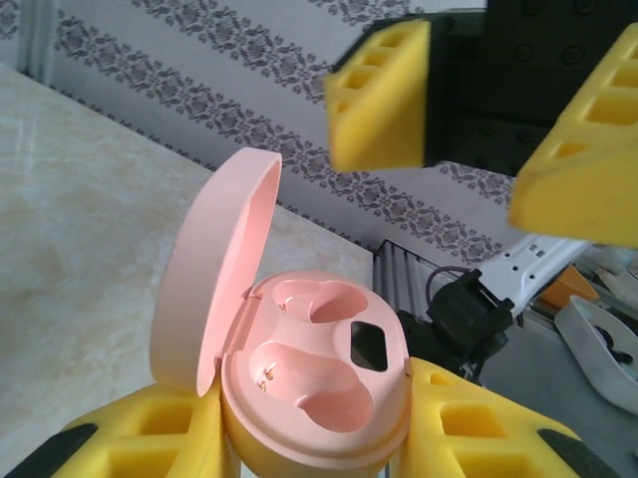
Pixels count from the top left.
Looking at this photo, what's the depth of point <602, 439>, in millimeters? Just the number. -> 590
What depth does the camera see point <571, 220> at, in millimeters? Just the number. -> 91
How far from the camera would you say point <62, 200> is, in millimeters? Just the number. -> 464
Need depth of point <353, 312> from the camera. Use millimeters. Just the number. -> 107
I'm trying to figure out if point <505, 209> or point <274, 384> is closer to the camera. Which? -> point <274, 384>
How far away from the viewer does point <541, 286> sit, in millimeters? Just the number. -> 425
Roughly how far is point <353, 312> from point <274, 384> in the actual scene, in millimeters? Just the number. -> 34
